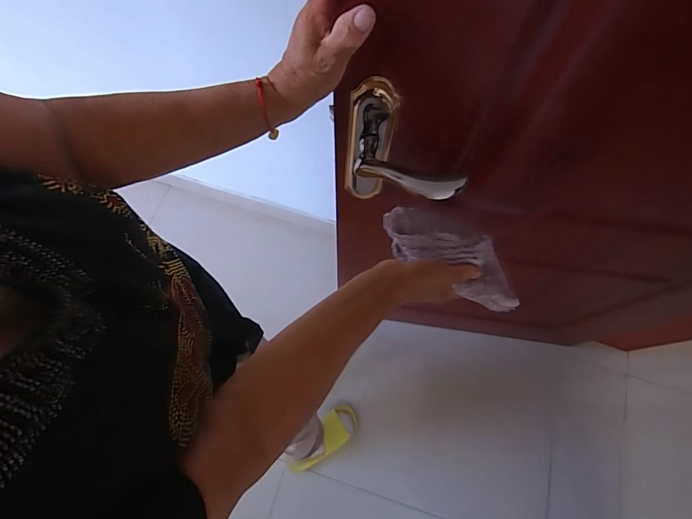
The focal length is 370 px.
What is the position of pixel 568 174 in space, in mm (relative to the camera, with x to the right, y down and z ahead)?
(267, -102, 448)

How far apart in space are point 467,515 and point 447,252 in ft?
3.580

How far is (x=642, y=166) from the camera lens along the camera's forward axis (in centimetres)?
41.4

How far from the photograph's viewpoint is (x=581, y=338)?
1.267 meters

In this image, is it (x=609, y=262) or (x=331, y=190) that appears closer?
(x=609, y=262)

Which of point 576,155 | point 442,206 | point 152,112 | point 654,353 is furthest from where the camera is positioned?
point 654,353

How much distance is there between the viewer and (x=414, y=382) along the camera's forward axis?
4.152 ft

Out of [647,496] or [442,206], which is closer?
[442,206]

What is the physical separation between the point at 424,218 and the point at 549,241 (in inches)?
10.87

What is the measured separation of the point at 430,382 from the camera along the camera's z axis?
1.265 metres

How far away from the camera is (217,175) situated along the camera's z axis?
4.472ft

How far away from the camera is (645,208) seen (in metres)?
0.494

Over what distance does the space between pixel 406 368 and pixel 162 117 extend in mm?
1133

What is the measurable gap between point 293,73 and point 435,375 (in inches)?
45.24

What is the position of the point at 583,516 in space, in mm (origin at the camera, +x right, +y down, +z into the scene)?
(794, 860, 1246)

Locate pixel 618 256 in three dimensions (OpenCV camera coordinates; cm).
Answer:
(47.1, -0.5, 64.2)

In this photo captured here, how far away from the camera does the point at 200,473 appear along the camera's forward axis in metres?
0.261

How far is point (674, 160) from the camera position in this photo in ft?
1.309

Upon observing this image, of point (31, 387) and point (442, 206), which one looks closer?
point (31, 387)

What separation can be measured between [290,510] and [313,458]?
0.748 m

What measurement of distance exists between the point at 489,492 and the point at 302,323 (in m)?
1.119

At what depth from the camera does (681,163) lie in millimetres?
402

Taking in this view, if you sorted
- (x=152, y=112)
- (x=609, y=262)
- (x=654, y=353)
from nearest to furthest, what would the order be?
(x=152, y=112), (x=609, y=262), (x=654, y=353)
